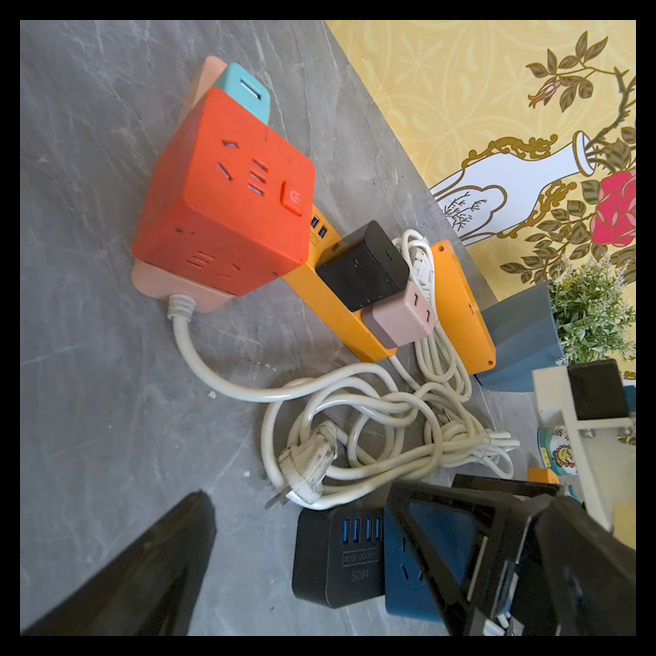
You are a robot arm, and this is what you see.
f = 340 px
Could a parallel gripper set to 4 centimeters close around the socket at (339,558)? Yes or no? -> no
